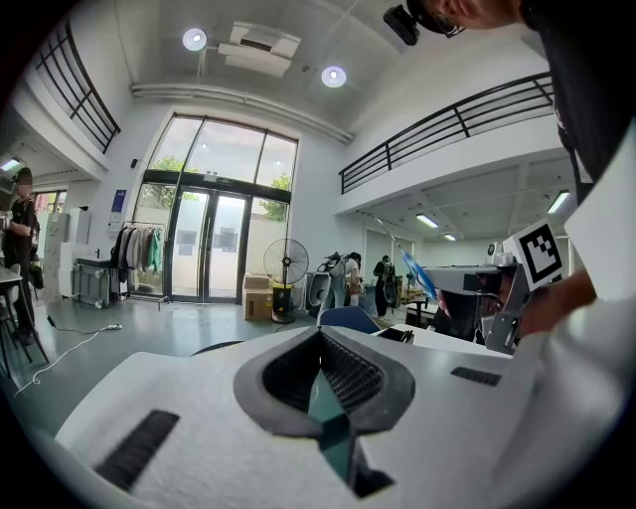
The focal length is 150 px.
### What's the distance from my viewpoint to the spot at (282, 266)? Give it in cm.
296.7 cm

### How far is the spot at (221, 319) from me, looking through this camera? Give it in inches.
87.5 in

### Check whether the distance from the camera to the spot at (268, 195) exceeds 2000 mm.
yes

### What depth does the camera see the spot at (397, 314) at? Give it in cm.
373.0 cm

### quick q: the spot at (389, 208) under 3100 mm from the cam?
no

